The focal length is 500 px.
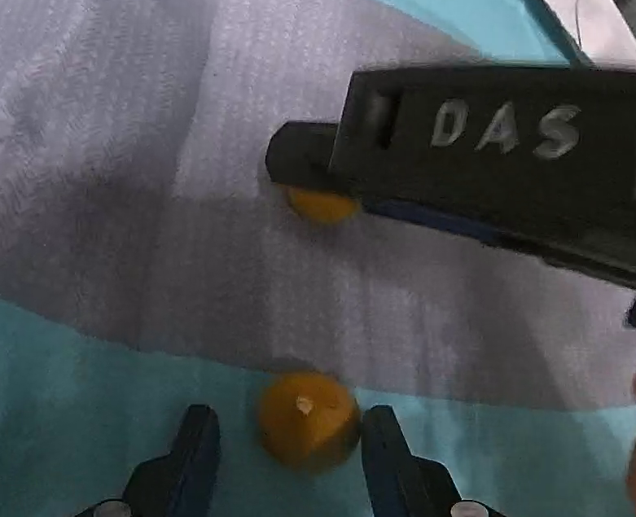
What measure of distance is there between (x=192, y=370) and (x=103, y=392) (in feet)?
0.082

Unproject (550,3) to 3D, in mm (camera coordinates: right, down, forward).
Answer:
(204, -224, 364)

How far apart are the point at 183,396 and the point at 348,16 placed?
0.527 ft

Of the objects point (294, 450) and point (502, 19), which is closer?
point (294, 450)

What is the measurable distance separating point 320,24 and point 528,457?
18.9 cm

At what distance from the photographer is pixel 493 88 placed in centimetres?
5.4

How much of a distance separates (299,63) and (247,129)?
0.130 feet

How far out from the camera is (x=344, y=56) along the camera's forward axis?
19.3 cm

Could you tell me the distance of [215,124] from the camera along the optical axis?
6.38 inches

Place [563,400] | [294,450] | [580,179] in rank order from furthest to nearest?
[563,400] → [294,450] → [580,179]

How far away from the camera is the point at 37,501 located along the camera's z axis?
0.299 feet

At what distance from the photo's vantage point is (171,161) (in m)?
0.147

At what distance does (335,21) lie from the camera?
0.625 feet

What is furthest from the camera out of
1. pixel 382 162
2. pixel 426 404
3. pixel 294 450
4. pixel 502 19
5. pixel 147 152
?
pixel 502 19

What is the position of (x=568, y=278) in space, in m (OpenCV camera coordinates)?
(0.121, 0.008, 0.221)

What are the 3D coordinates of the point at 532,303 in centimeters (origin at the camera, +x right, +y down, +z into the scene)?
(9.4, 1.9, 20.6)

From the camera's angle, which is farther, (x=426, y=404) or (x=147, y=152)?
(x=426, y=404)

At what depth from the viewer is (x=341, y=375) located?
148 millimetres

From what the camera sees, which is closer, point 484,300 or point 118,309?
point 118,309

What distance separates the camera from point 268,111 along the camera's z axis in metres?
0.175

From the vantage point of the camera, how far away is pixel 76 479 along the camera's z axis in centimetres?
9.9

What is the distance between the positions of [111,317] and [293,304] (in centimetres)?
5.5
